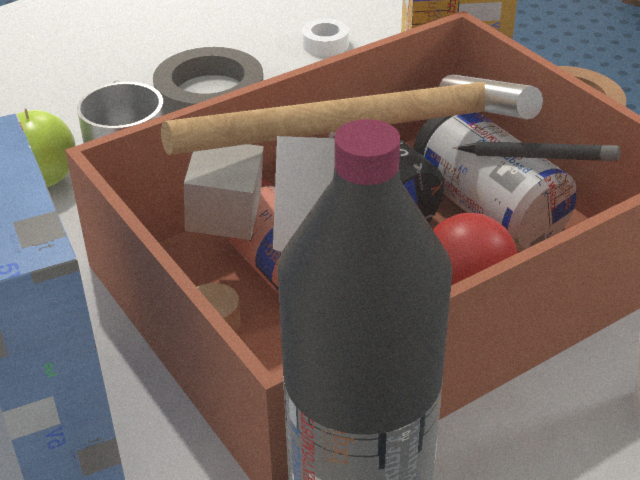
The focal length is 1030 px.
(1) What depth would a depth sensor at the camera report for the cube at (223, 191)?
Solution: About 30.4 inches
(2) The spot at (424, 9) or the hammer at (349, 110): which one is nearer the camera?
Solution: The hammer at (349, 110)
(3) Where along the depth axis is the spot at (509, 241), counting from the camera?
Solution: About 31.2 inches
(4) What depth does the camera see the spot at (396, 5) at?
Solution: About 48.6 inches
(5) distance from camera to the spot at (528, 218)?
Solution: About 33.1 inches
